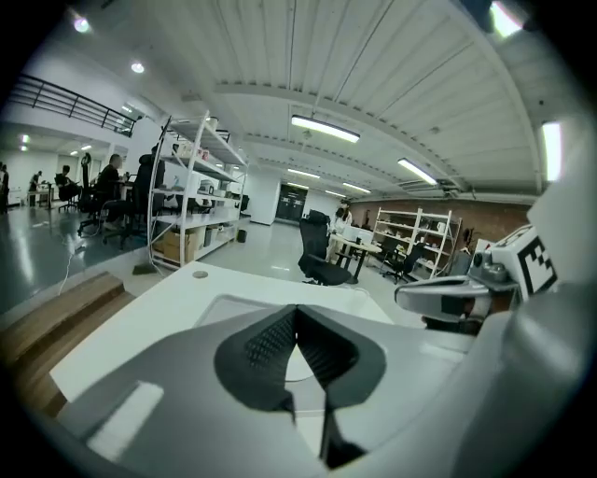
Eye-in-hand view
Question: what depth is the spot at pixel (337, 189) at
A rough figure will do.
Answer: 404 centimetres

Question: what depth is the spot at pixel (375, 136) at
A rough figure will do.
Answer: 166 centimetres

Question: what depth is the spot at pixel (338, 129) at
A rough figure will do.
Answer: 160 centimetres

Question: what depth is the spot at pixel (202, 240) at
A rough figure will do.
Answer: 171 centimetres

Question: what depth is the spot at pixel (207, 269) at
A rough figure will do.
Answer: 46 centimetres

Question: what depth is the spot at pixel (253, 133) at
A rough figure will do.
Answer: 274 centimetres

